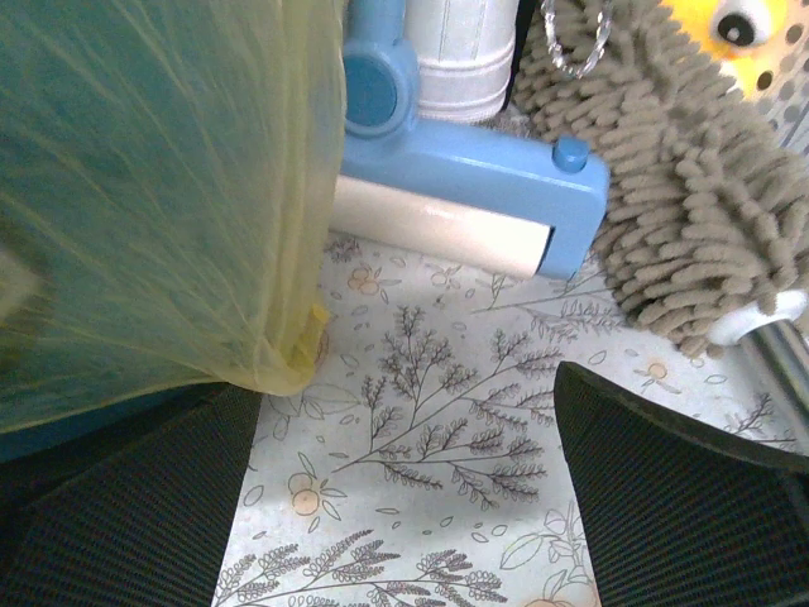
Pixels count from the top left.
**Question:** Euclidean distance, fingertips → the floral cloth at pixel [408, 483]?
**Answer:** ~76 millimetres

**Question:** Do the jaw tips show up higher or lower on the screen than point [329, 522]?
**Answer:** higher

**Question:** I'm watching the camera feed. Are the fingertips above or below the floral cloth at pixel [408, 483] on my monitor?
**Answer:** above

